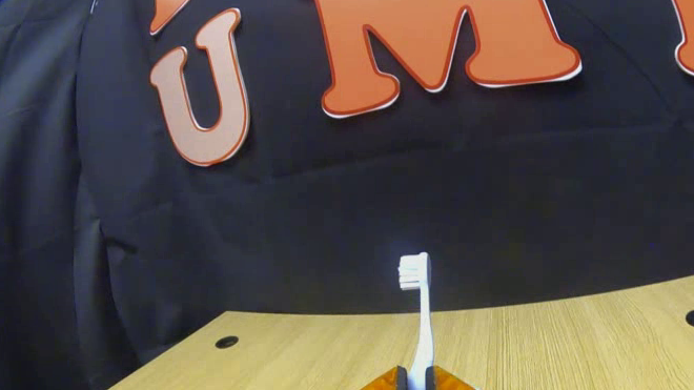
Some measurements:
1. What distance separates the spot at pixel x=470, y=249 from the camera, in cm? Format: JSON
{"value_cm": 48.3}
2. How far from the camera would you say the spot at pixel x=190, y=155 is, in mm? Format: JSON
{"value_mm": 642}
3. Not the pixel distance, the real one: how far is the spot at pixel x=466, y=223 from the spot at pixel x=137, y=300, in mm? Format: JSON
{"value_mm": 792}
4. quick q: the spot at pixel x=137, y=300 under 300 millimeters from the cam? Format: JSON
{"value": false}
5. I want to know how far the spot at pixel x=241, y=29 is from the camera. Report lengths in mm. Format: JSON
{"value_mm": 503}
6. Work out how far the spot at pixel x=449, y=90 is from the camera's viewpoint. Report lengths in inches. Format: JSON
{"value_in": 16.3}
